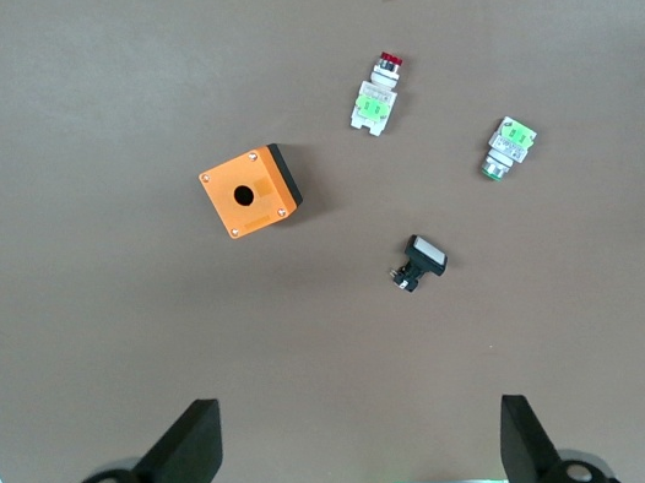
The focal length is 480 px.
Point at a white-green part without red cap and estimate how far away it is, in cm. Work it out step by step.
Location: (510, 142)
Opposite edges: (491, 178), (520, 124)
Size in the image = √((520 - 491)² + (178 - 124)²) = 61 px
Physical size ≈ 6.4 cm
Depth = focal length × physical size / size in the image = 480 × 6.4 / 61 = 50.4 cm
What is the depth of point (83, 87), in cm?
53.7
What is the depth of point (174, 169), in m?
0.559
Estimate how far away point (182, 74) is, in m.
0.526
